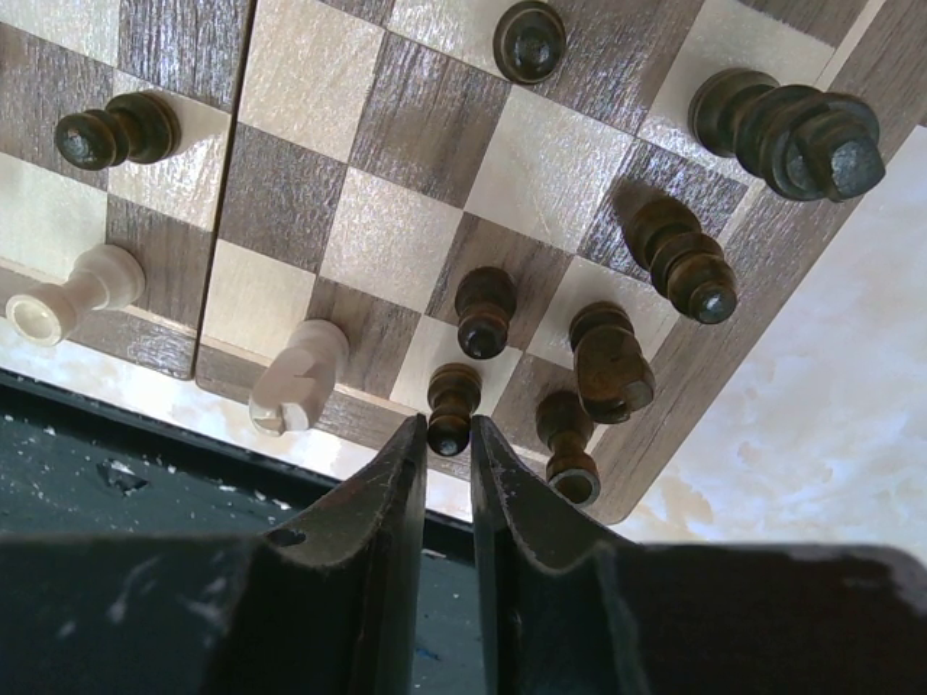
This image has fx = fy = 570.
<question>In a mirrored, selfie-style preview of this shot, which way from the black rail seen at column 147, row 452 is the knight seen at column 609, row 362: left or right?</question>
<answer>left</answer>
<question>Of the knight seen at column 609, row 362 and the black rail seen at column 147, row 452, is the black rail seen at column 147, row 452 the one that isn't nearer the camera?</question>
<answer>yes</answer>
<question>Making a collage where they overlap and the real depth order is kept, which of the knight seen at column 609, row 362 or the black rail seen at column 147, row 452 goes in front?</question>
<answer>the knight</answer>
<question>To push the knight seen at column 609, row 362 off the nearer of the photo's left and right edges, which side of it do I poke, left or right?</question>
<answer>left</answer>
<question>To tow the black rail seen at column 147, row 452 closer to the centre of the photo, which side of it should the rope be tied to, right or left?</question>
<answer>right</answer>
